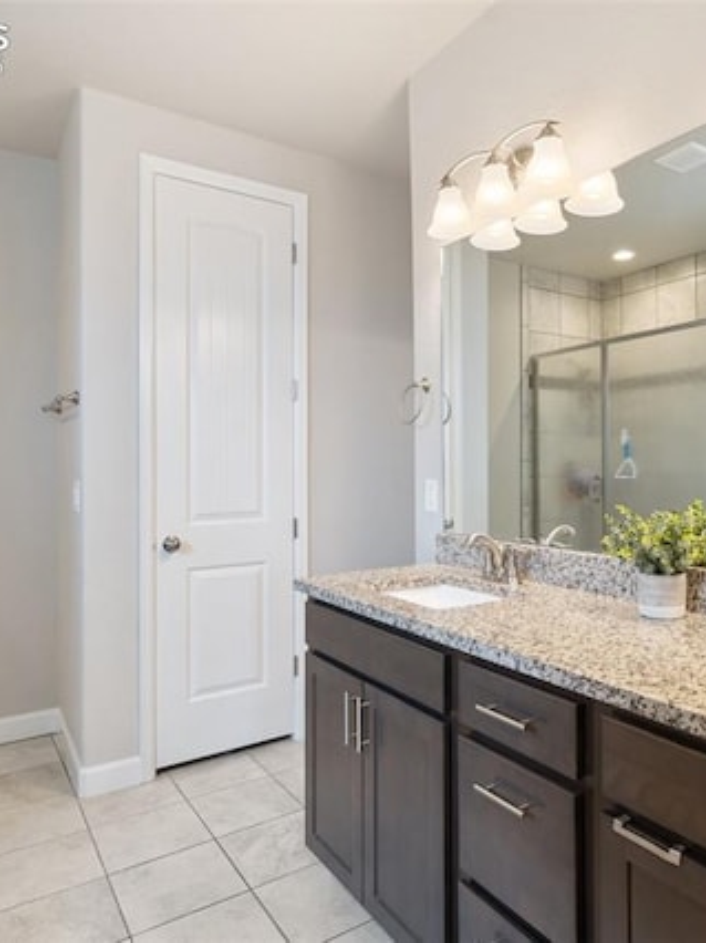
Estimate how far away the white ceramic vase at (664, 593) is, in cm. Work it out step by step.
Edge pixels: (635, 596), (687, 596)
Physical size: about 12.0 cm
Size in pixels = 687 - 635 = 52 px
Focal length: about 660 px
Distance = focal length * physical size / size in pixels = 660 * 12.0 / 52 = 152.3 cm
